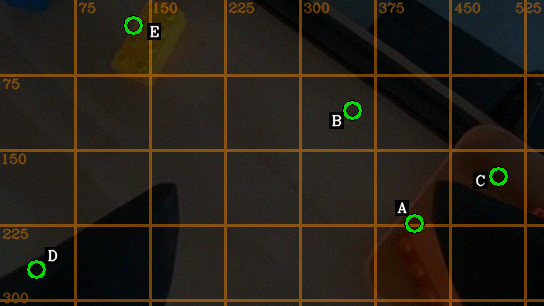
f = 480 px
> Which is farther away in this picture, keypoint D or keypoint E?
I think keypoint E.
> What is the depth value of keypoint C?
333 millimetres, roughly.
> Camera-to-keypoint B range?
Roughly 369 millimetres from the viewpoint.
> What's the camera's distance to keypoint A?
About 344 millimetres.
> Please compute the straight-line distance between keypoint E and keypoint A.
About 260 millimetres apart.
